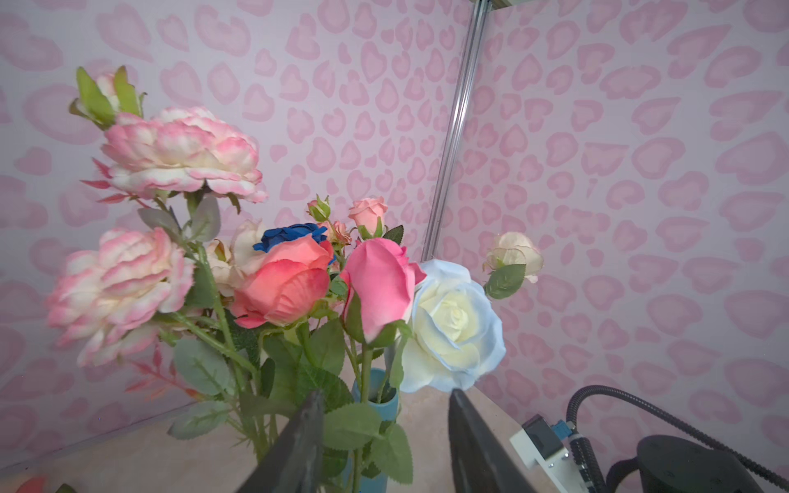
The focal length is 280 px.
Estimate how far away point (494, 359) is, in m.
0.180
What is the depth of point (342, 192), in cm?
68.5
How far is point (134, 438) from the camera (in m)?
0.498
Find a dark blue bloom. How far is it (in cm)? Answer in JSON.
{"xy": [286, 231], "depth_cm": 23.6}
